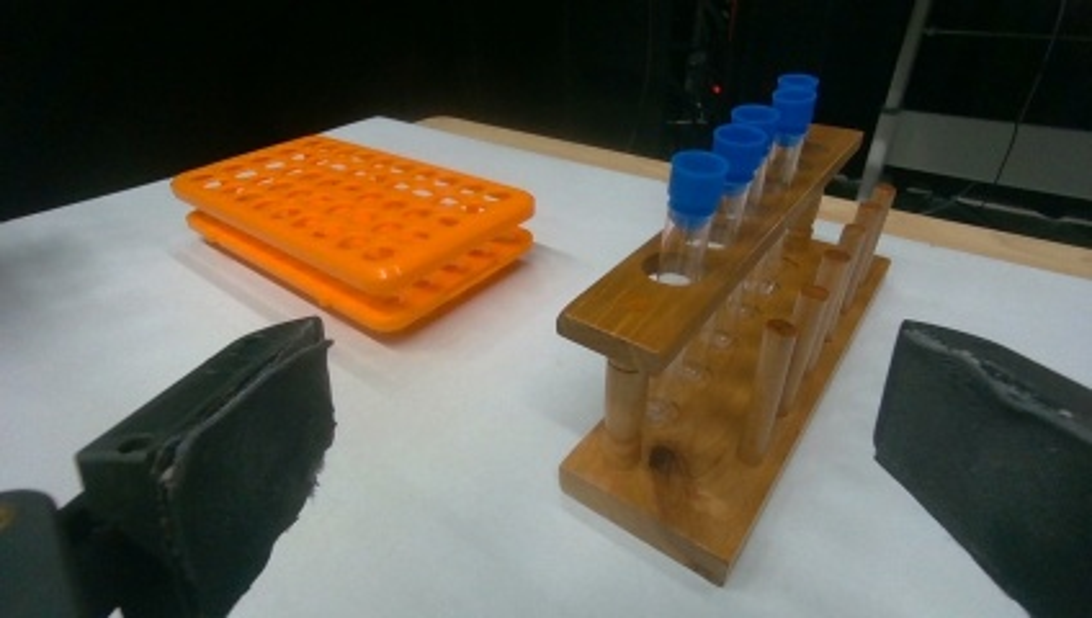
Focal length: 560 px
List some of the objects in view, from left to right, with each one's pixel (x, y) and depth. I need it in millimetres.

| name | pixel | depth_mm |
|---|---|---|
| wooden test tube rack | [694, 487] | 198 |
| blue capped test tube | [696, 178] | 154 |
| blue capped test tube | [743, 148] | 174 |
| blue capped test tube | [763, 117] | 202 |
| blue capped test tube | [797, 104] | 213 |
| blue capped test tube | [804, 81] | 241 |

